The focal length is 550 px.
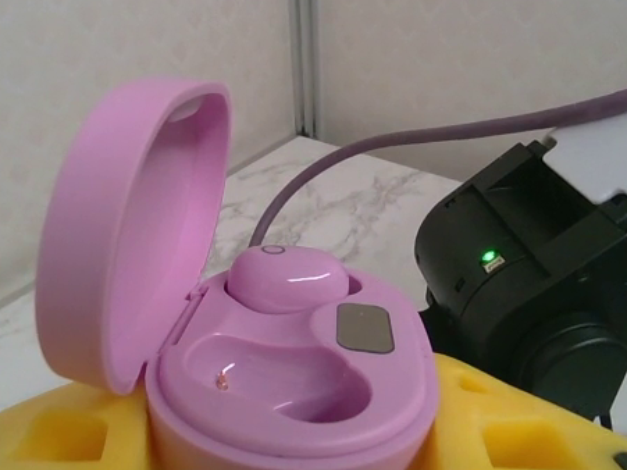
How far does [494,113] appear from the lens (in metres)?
0.790

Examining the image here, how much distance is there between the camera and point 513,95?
2.498ft

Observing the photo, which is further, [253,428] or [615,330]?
[615,330]

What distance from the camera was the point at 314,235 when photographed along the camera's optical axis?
2.262ft

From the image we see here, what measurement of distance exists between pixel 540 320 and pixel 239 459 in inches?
5.58

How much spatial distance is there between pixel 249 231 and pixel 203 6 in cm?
31.2

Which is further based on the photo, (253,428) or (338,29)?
(338,29)

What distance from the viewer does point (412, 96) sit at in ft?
2.807

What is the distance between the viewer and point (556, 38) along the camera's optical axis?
2.283 ft

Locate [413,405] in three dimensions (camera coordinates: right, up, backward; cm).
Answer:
(1.2, -2.1, -6.8)

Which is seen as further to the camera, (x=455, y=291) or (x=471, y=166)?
(x=471, y=166)

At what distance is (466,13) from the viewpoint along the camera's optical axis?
0.747 meters

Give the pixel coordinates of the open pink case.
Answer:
[288,426]

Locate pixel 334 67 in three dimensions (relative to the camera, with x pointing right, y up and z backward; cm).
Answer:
(3.4, 28.3, -91.6)

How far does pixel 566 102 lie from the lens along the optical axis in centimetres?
72.6

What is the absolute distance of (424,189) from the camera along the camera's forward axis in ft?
2.549

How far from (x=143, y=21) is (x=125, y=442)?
26.71 inches

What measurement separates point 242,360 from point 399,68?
82.8 cm
